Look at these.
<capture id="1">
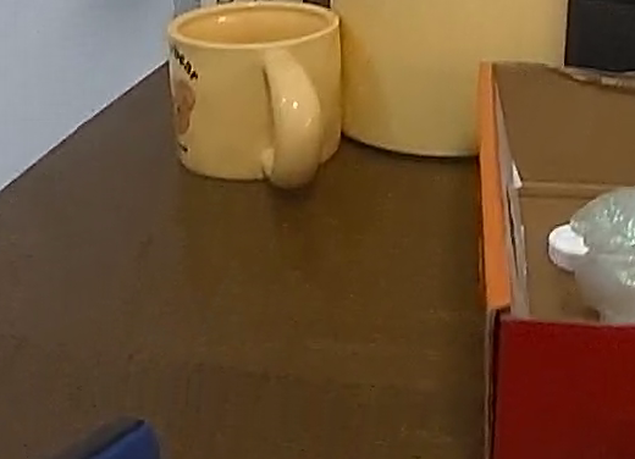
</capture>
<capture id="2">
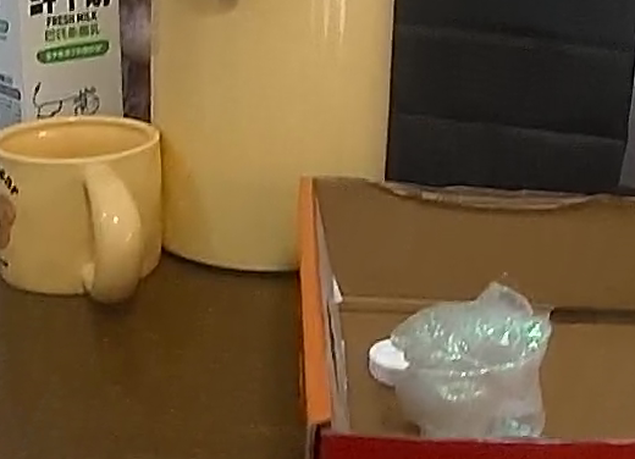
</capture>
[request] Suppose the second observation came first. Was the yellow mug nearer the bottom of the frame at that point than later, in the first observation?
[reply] yes
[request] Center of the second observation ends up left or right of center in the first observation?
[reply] right
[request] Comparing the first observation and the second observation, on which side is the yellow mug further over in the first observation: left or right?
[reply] right
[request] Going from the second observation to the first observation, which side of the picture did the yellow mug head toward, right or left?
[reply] right
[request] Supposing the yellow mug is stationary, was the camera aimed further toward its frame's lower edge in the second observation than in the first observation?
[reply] no
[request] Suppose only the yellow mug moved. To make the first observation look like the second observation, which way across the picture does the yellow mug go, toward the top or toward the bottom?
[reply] toward the bottom
